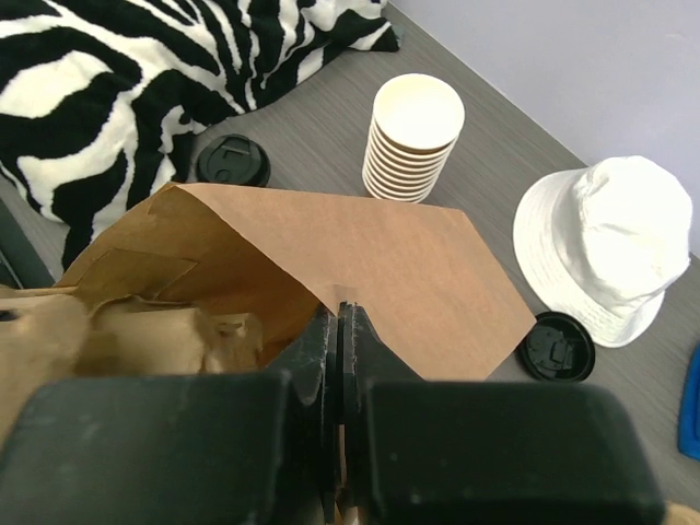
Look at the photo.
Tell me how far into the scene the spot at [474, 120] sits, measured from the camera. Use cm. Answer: The depth is 68.2 cm.
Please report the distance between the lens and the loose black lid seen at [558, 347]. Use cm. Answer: Maybe 52.6 cm.
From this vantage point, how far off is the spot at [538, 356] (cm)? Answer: About 52.1 cm from the camera.
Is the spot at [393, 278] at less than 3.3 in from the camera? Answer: no
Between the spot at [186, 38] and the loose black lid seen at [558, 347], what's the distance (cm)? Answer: ~59.4 cm
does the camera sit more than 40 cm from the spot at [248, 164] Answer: yes
